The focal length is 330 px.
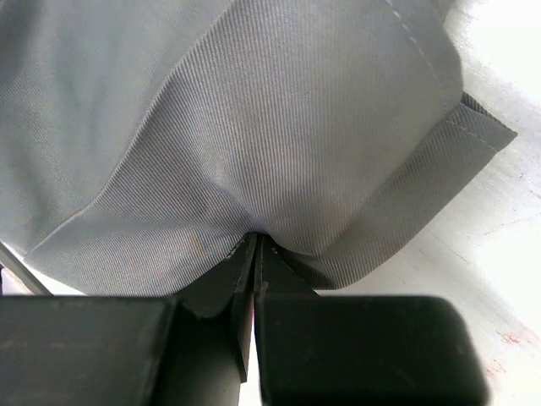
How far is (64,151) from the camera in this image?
193 mm

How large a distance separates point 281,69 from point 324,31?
0.75 inches

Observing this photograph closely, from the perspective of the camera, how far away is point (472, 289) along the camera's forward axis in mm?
135

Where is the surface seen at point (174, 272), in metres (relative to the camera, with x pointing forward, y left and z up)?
(0.158, 0.046, -0.031)

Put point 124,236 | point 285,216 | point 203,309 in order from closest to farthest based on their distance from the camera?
point 203,309
point 285,216
point 124,236

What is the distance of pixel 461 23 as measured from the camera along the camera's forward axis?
10.6cm

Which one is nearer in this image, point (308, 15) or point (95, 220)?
point (308, 15)

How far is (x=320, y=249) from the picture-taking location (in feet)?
0.455

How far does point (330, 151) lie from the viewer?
0.124m

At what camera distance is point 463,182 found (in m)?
0.121

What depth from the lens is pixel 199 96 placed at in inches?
5.01

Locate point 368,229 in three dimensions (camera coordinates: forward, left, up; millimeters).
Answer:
(137, -40, -9)

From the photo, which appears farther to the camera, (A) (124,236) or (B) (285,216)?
(A) (124,236)

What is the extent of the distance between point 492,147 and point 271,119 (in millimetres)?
78

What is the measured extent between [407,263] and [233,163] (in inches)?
3.41

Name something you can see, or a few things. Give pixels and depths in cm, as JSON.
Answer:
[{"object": "clothing", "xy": [254, 127], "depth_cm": 12.5}]

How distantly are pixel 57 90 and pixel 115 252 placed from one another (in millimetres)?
107

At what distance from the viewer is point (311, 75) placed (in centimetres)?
11.6
